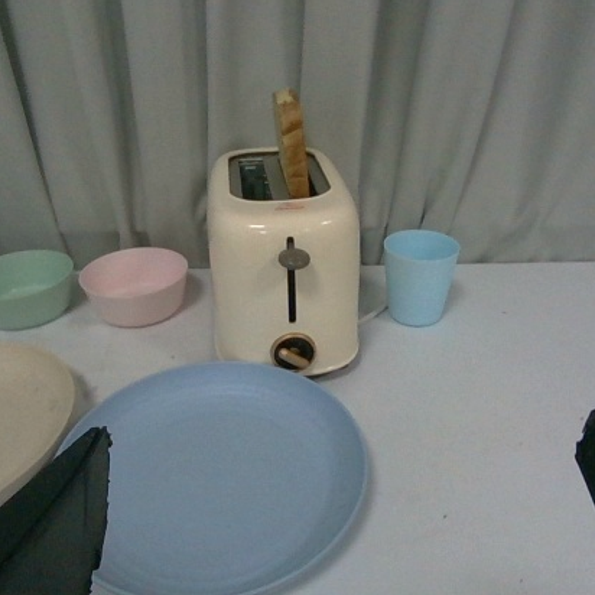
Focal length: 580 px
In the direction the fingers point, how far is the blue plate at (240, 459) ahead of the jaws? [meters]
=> 0.243 m
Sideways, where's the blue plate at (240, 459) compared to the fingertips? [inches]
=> 1.4 in to the left
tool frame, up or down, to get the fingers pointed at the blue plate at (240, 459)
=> down
